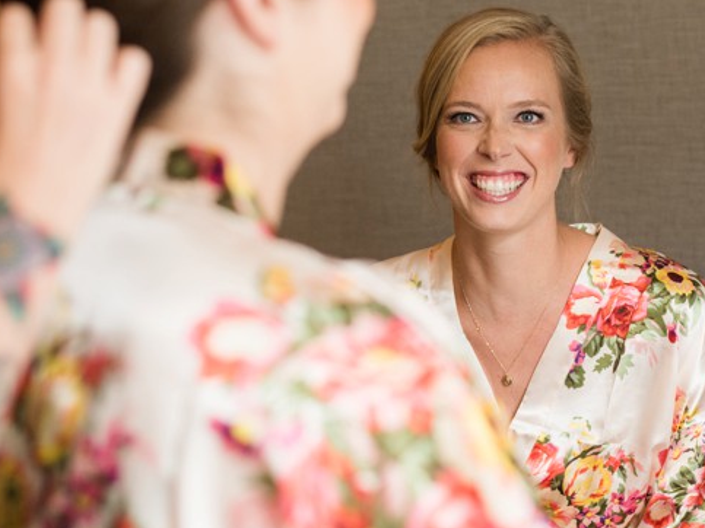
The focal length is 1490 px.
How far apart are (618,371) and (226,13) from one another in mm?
1650

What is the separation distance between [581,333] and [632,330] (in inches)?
3.3

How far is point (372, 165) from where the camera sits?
3.29 m

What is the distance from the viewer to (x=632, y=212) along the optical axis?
9.89 ft

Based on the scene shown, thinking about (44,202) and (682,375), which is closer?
(44,202)

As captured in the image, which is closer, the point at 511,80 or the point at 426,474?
the point at 426,474

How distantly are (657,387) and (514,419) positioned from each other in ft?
0.77

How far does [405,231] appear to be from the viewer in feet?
10.8

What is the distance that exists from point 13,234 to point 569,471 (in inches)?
68.1

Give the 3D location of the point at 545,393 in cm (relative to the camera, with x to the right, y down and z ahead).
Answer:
(31, 21, 239)

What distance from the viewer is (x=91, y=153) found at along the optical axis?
754mm

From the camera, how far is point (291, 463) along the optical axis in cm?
70

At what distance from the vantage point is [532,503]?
2.48ft

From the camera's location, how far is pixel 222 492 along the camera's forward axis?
28.4 inches

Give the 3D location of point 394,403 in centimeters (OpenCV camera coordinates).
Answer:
(2, 7, 72)

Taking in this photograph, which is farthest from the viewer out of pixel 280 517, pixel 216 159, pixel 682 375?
pixel 682 375

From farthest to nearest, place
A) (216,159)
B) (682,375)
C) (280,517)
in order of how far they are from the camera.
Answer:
(682,375), (216,159), (280,517)

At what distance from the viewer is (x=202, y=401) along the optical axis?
721 millimetres

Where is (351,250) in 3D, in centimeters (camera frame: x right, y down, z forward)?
(0, -3, 336)

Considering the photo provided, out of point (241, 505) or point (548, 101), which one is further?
point (548, 101)

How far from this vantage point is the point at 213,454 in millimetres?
718

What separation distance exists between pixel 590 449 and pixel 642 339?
195mm

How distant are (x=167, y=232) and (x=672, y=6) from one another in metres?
2.28
